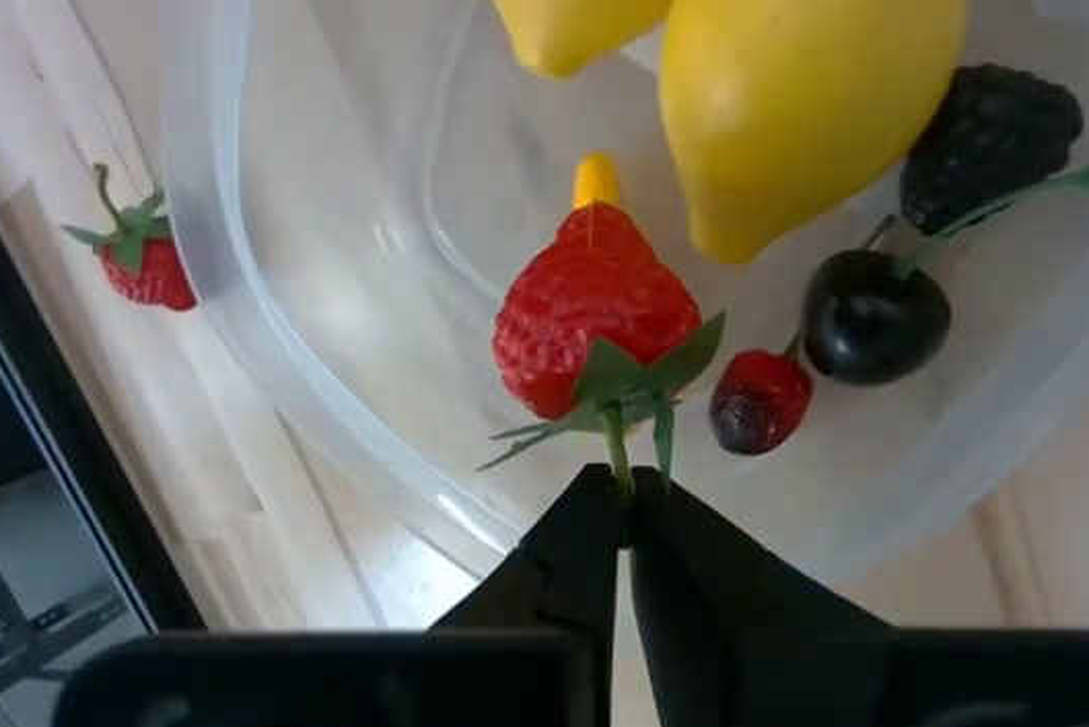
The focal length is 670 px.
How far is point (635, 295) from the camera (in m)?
0.092
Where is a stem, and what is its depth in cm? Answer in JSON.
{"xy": [610, 412], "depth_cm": 9.2}
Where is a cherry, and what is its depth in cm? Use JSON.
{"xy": [766, 384], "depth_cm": 12.9}
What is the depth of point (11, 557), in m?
2.209
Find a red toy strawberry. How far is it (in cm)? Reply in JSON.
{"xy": [606, 342], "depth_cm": 9.0}
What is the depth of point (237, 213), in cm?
22.3
